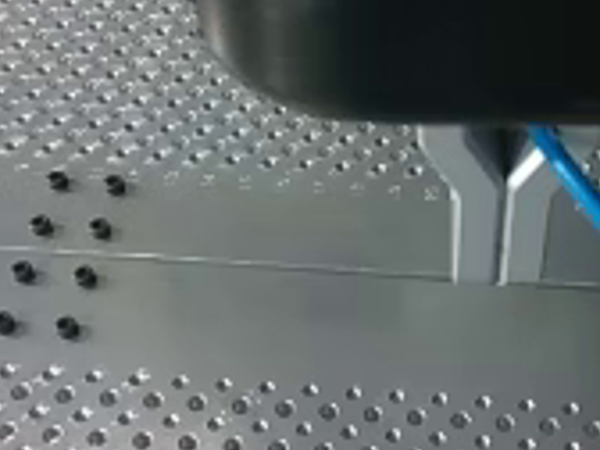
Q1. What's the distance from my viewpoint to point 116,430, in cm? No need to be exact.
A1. About 49 cm.

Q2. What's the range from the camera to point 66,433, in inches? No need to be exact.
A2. About 20 in.

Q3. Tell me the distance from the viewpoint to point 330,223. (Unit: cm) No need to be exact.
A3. About 56 cm.

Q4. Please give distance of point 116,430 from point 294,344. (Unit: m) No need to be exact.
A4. About 0.09 m.

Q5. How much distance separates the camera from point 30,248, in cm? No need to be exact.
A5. About 56 cm.

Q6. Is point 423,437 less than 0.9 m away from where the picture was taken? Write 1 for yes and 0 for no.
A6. 1

